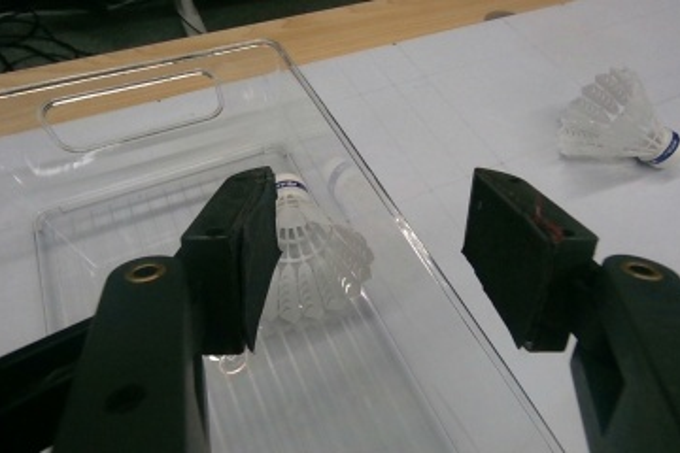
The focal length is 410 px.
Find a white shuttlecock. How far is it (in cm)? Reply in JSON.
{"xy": [611, 127], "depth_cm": 27.1}
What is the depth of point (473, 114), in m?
0.313
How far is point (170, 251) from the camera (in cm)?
22.7
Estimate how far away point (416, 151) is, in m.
0.287
